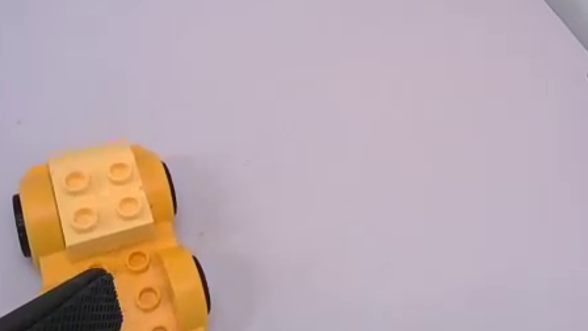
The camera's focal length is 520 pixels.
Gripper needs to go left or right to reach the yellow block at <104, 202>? left
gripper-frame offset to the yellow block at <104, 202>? 10.2 centimeters left; 4.9 centimeters down; 9.4 centimeters forward
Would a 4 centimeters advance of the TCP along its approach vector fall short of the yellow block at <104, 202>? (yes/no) yes
